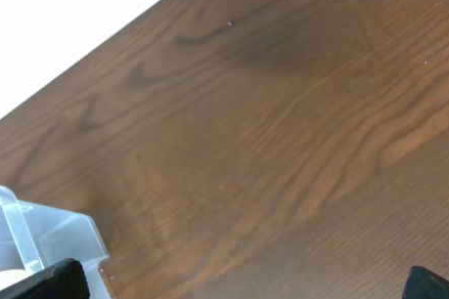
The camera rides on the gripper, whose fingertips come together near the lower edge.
(1) The container at x=1, y=232 closer than 32 in to the fingertips?
Solution: Yep.
